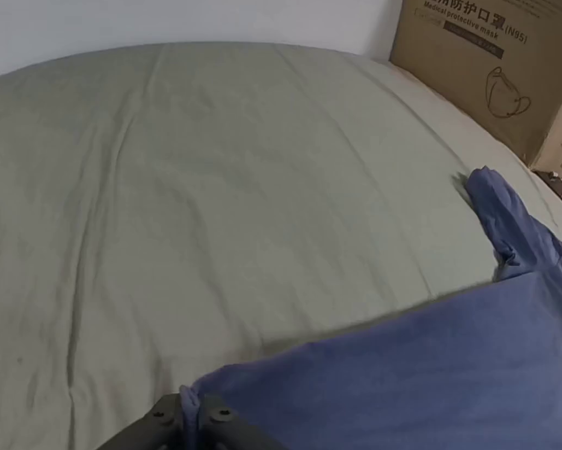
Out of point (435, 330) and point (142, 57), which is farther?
point (142, 57)

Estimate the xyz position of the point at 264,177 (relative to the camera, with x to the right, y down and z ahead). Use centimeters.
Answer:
(-1.5, -4.5, 29.6)

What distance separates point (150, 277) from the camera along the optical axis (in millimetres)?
191

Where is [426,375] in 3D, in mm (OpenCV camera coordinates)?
(106, 95, 188)

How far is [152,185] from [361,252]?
18.7 centimetres

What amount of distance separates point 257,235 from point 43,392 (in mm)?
184

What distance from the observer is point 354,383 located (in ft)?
0.563

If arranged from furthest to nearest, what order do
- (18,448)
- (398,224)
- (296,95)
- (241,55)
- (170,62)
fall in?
1. (241,55)
2. (170,62)
3. (296,95)
4. (398,224)
5. (18,448)

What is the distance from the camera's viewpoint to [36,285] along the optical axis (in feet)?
0.532

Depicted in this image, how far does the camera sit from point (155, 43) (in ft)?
2.175

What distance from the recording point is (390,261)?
0.256m

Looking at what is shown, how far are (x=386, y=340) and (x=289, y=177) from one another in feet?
0.569

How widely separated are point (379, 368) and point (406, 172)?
262 millimetres

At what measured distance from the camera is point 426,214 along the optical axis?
322 millimetres

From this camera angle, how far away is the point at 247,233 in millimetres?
239

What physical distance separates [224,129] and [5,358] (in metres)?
0.316

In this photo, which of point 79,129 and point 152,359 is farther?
point 79,129

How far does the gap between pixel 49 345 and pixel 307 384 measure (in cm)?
15.7

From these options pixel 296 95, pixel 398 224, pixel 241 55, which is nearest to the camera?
pixel 398 224

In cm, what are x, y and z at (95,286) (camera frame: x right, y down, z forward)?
(-12.0, 3.9, 17.4)

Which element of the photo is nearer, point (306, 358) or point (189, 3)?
point (306, 358)

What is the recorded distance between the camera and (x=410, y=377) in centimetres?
18.4

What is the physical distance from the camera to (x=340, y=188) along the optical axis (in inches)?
12.24
